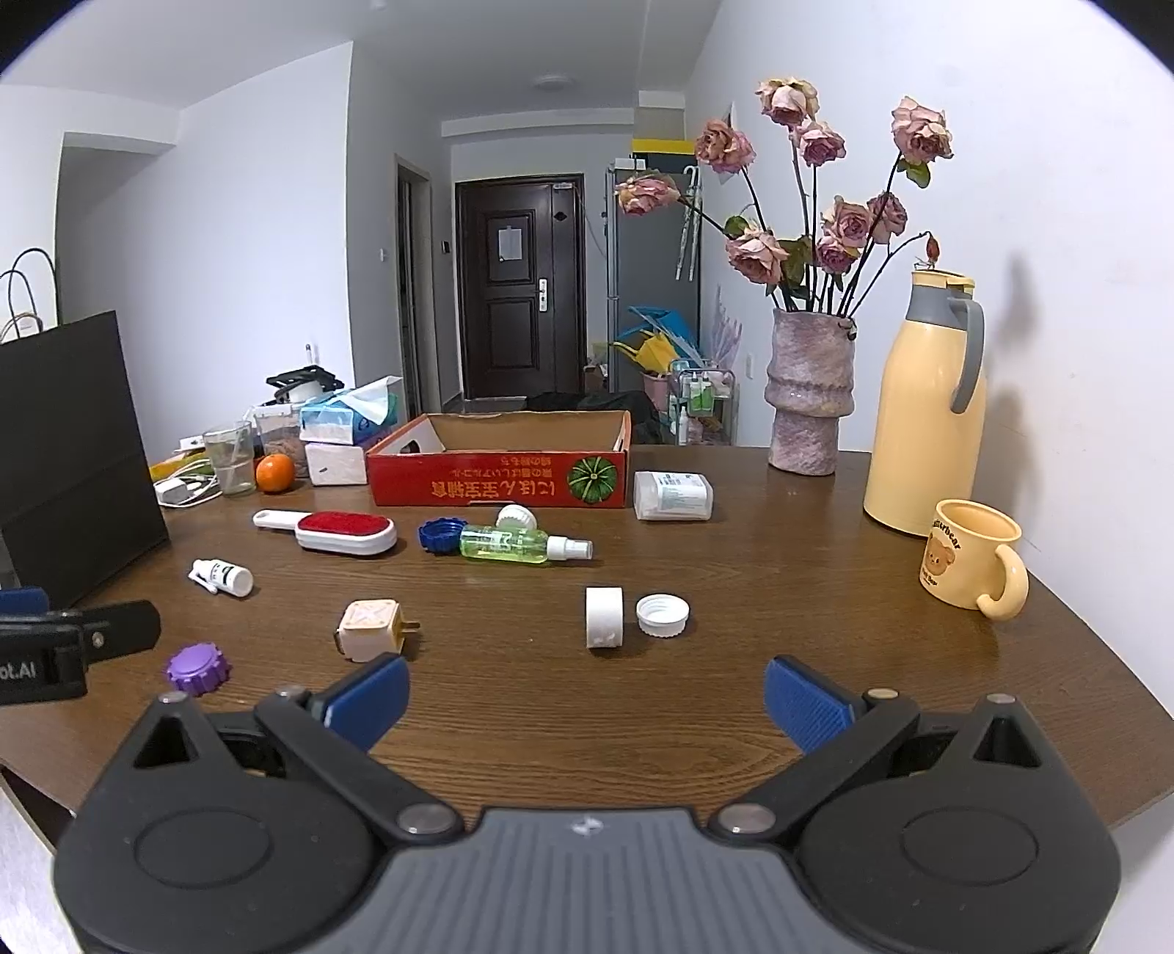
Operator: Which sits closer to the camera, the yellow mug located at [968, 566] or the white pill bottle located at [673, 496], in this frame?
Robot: The yellow mug.
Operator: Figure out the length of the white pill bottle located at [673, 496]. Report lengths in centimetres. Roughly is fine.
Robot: Approximately 9 centimetres.
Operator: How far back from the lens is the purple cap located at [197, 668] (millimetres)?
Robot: Approximately 333 millimetres.
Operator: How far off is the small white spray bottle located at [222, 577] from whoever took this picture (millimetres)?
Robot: Approximately 453 millimetres.
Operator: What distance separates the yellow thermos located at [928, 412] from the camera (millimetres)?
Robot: Approximately 514 millimetres.
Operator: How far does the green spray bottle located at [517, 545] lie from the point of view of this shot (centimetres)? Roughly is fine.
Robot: Approximately 51 centimetres.
